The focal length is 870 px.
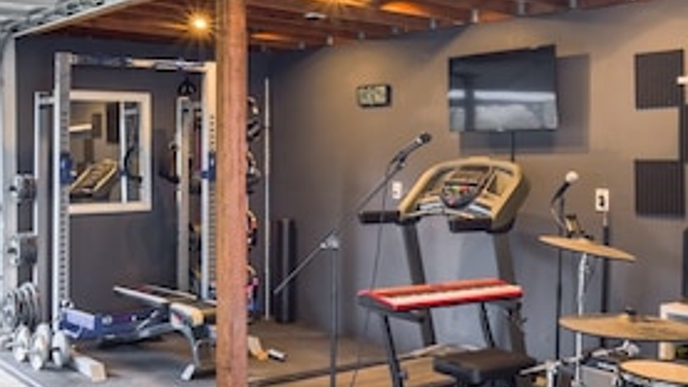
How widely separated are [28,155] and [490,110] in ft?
12.1

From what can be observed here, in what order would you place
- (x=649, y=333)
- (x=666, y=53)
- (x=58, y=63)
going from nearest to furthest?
(x=649, y=333)
(x=666, y=53)
(x=58, y=63)

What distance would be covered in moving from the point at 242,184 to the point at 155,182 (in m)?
3.79

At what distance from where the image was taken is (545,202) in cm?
571

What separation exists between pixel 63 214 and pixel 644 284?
4060mm

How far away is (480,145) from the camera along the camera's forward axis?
20.2ft

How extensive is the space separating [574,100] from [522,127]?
1.20ft

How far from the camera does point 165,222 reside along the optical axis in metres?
7.62

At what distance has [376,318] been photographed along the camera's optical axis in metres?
7.06

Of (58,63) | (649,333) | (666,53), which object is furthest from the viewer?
(58,63)

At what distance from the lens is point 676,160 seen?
195 inches

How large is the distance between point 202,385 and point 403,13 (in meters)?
2.82

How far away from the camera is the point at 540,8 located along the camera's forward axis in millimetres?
5609

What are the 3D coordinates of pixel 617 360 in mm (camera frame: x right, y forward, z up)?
(1070, 3468, -655)

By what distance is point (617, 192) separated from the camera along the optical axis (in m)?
5.28

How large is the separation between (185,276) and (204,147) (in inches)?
47.3

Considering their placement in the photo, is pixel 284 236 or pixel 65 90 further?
pixel 284 236

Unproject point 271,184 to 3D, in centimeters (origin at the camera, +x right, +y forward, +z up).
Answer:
(-68, 818, 9)

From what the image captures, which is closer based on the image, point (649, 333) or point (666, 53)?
point (649, 333)

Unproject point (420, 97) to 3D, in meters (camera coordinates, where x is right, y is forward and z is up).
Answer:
(0.58, 6.58, 0.72)

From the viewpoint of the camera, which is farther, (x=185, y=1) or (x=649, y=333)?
(x=185, y=1)

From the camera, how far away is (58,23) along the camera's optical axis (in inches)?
237

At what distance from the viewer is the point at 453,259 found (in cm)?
646
